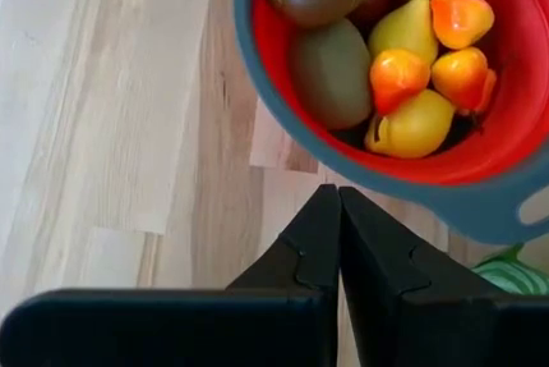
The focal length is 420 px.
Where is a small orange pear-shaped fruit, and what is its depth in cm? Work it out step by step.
Location: (462, 10)
Edges: (433, 19), (493, 19)
Apparent size = 493 - 433 = 60 px
Physical size: about 3.2 cm
Distance from the camera = focal length * physical size / apparent size = 420 * 3.2 / 60 = 22.4 cm
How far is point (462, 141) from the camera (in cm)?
24.4
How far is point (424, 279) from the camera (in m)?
0.061
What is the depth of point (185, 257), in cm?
24.5
